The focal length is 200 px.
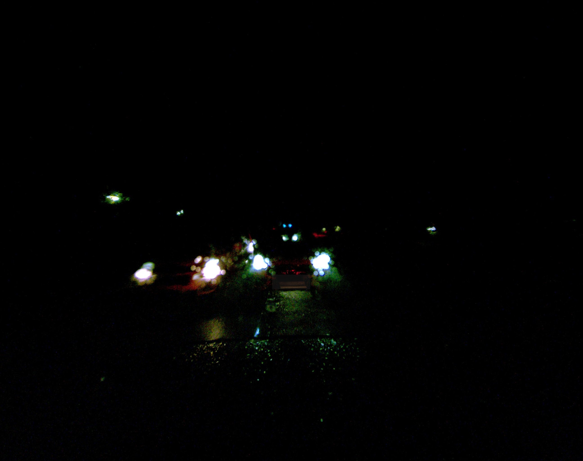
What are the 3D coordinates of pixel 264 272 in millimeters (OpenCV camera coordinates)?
(-631, 880, 4570)

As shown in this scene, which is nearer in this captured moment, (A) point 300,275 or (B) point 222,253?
(A) point 300,275

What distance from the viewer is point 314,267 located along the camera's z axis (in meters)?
4.66

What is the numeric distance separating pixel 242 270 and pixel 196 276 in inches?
81.9

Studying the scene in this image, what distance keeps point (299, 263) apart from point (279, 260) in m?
0.51

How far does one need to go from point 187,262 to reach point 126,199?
5970 cm

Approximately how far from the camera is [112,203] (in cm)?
5269

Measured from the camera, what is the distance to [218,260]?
4.82m

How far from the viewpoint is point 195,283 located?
13.9ft

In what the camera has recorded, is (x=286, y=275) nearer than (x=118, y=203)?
Yes

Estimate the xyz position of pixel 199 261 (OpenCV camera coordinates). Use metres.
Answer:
(-2.15, 0.65, 4.71)

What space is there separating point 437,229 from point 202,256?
293 feet

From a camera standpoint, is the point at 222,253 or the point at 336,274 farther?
the point at 336,274

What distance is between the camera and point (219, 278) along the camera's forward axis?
4555mm

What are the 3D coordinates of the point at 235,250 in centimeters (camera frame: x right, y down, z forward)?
(-157, 47, 559)

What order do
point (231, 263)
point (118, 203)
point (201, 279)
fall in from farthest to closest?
1. point (118, 203)
2. point (231, 263)
3. point (201, 279)

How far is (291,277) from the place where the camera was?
4475 millimetres

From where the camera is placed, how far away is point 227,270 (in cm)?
505

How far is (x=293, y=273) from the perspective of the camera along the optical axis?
4.57 meters

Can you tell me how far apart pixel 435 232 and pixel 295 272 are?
88547mm

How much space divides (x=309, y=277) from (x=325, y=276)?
0.56 meters

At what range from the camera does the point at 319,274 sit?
467cm

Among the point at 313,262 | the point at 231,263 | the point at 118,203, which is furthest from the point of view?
the point at 118,203
